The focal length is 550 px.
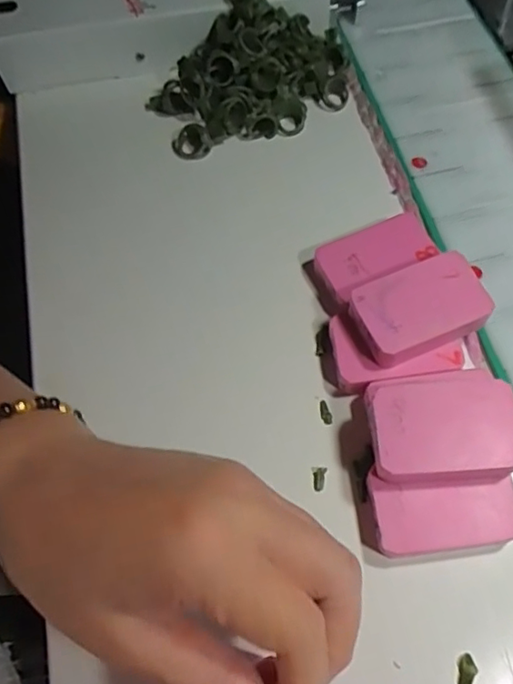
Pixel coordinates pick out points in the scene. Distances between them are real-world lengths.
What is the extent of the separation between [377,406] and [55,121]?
0.367 m

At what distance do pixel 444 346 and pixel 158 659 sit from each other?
0.213 metres

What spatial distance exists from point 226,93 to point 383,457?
0.288m

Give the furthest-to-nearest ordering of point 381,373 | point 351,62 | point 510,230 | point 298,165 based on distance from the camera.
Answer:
point 298,165 → point 351,62 → point 510,230 → point 381,373

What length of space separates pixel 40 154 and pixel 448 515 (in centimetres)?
45.5

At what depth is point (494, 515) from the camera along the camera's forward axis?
26.0cm

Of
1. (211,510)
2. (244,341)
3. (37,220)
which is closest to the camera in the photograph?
(211,510)

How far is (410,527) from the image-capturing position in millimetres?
262

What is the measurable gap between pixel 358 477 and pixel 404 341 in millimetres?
77

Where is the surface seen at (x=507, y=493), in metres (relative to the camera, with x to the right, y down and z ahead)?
(0.126, 0.076, 0.264)

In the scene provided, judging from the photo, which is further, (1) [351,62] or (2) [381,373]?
(1) [351,62]

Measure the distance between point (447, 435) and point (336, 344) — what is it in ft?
0.267

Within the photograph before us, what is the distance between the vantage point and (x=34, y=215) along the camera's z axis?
588mm

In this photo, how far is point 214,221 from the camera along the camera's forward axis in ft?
1.978

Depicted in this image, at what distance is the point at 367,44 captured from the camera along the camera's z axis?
0.437m

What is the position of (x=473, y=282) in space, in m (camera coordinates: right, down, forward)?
(0.123, -0.033, 0.301)

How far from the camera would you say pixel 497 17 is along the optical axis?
440 millimetres

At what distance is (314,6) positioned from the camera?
42.2 cm

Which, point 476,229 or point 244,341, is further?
point 244,341

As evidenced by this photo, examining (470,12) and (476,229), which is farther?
(470,12)

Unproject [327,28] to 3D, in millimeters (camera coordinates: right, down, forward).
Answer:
(57, -243, 428)

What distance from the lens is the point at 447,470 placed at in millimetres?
255

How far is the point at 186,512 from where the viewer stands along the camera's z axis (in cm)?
17.1
